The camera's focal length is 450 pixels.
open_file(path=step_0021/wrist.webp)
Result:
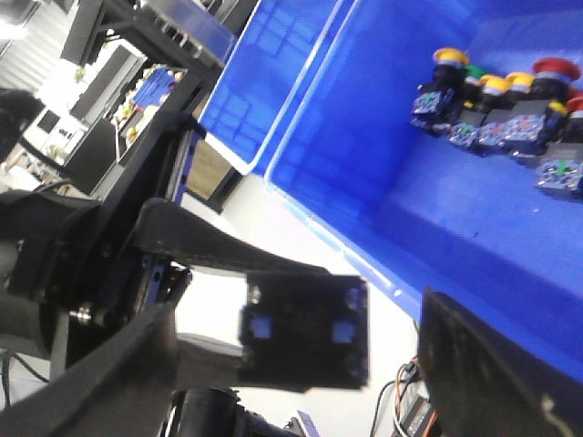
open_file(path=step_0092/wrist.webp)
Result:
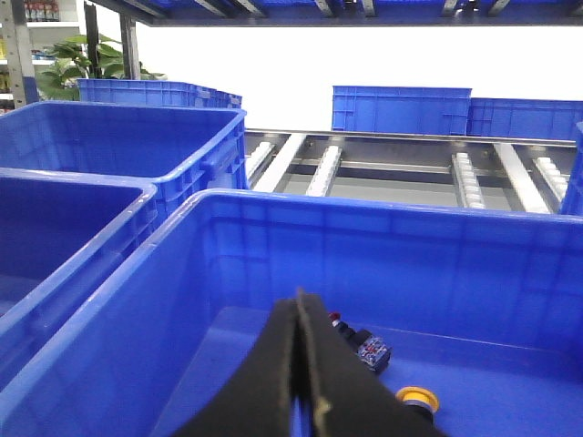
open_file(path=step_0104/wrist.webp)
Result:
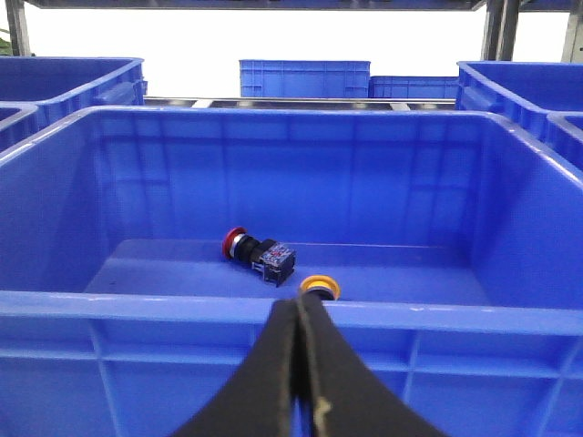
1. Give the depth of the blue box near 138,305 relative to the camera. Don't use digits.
Seven inches.
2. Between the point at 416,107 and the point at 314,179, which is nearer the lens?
The point at 314,179.
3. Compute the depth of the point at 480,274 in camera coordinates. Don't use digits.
Eighteen inches.
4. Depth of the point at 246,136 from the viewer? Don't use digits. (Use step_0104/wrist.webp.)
Nineteen inches.
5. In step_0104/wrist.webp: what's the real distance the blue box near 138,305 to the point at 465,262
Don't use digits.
Sixteen inches.
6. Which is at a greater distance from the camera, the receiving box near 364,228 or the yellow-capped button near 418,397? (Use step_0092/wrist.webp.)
The receiving box.
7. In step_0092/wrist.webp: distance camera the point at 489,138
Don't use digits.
Forty-two inches.
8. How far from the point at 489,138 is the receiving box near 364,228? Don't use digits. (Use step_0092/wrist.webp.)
Thirty inches.
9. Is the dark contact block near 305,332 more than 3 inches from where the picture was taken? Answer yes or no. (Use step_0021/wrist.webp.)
Yes.
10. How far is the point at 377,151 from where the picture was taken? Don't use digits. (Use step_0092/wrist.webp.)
Forty-four inches.
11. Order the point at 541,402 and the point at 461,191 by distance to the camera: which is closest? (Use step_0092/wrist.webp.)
The point at 541,402.
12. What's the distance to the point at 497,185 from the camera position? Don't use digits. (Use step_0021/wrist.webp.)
Eighteen inches.
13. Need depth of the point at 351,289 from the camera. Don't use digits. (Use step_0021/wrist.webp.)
Five inches.
